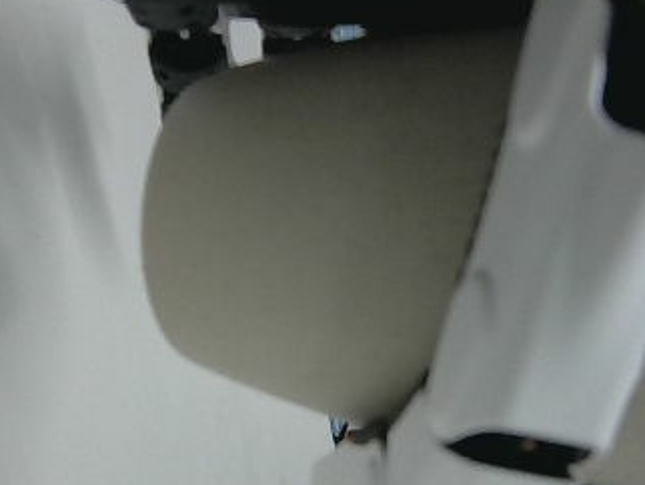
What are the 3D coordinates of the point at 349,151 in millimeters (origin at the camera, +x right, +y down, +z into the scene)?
(3, -11, 107)

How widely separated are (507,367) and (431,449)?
0.048ft

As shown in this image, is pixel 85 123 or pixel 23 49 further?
pixel 85 123

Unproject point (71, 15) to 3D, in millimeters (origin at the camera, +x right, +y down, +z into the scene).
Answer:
(-79, -71, 290)

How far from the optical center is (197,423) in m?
0.384

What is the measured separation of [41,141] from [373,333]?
0.626ft

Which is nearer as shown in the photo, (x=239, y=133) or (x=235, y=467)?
(x=239, y=133)

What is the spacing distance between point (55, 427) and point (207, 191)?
18.1cm

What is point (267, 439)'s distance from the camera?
0.476 m

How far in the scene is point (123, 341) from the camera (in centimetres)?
31.9

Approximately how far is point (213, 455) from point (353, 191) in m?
0.315

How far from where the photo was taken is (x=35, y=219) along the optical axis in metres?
0.266

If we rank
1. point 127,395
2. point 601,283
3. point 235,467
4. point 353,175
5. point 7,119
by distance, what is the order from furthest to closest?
1. point 235,467
2. point 127,395
3. point 7,119
4. point 353,175
5. point 601,283

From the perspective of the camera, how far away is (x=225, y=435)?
0.416 m

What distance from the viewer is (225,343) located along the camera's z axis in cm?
11.9

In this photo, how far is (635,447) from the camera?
97 mm

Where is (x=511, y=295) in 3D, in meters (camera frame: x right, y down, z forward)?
(0.017, 0.005, 0.082)

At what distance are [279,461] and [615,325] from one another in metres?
0.432

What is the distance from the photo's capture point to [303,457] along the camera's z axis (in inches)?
21.43

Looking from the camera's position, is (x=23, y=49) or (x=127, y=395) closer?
(x=23, y=49)

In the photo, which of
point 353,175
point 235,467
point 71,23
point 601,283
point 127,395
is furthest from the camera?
point 235,467

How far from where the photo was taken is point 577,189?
0.076m
